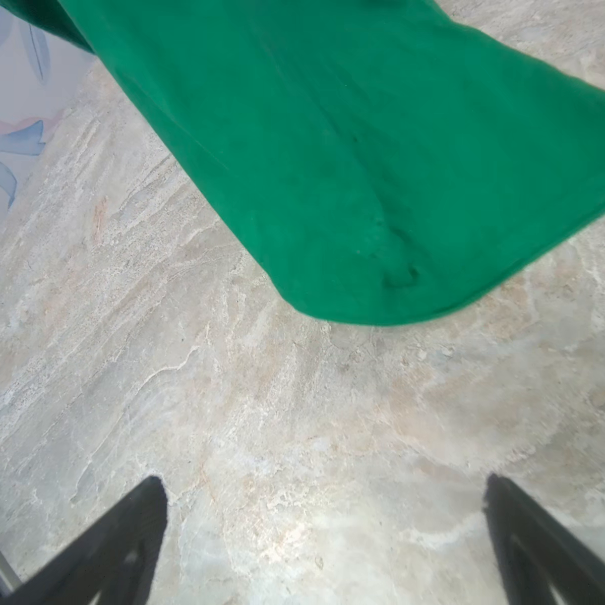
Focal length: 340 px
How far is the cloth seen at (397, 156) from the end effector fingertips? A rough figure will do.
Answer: 25 centimeters
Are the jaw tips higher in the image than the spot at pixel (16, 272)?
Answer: no
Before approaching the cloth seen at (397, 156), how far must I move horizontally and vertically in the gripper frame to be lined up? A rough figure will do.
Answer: right: 6 centimeters and up: 6 centimeters
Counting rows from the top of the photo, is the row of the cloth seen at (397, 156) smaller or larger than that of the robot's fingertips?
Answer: smaller
